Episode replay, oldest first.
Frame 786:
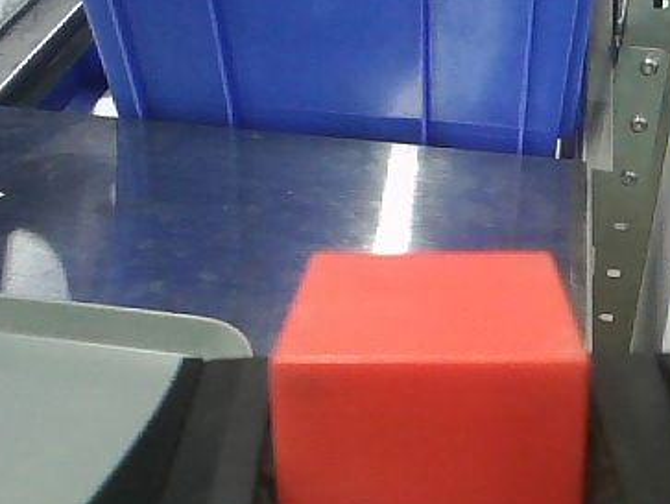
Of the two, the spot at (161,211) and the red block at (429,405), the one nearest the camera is the red block at (429,405).
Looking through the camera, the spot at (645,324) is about 91.0 centimetres away.
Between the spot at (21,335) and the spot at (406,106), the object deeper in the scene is the spot at (406,106).
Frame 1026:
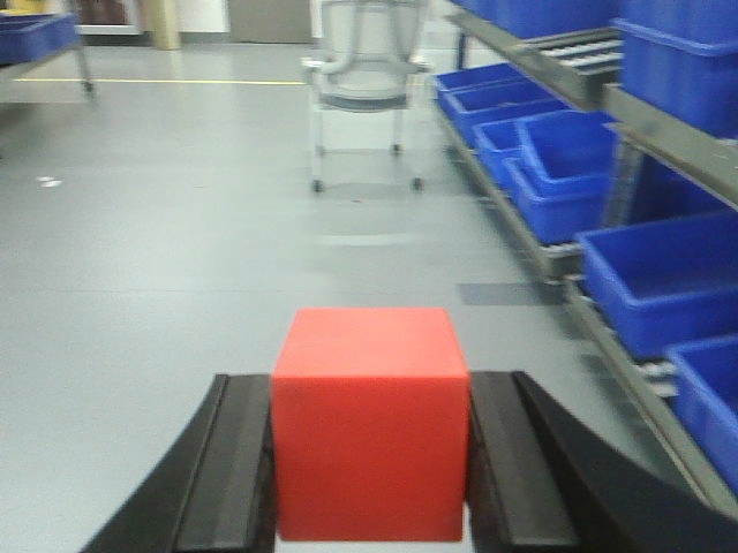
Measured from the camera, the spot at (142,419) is 141.6 centimetres away.
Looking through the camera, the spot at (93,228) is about 229.7 centimetres away.
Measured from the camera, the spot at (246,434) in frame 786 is 10.2 centimetres away.
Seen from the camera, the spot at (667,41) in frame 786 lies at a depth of 64.4 centimetres.
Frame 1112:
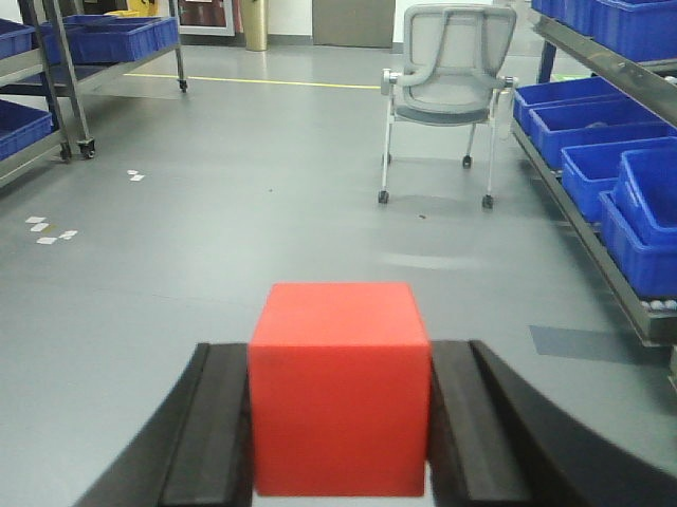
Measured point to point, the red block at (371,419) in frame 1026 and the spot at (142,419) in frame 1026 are 147.4 centimetres apart.
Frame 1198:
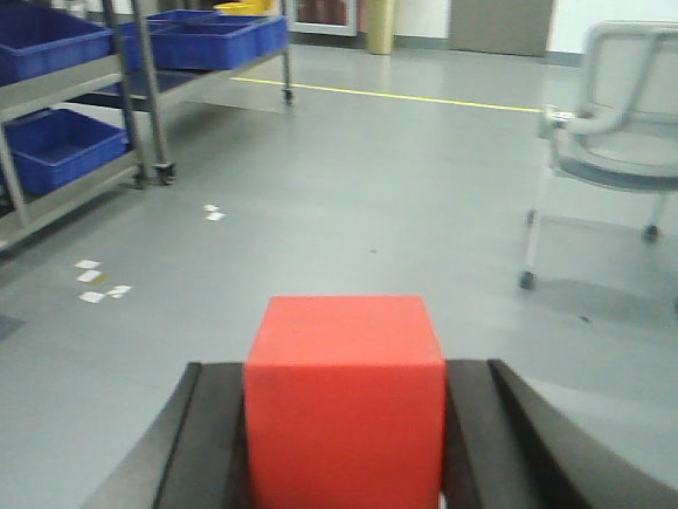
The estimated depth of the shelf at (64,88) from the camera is 213.7 centimetres.
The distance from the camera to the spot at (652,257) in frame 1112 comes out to 133.0 centimetres.
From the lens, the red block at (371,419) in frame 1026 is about 10.1 centimetres away.
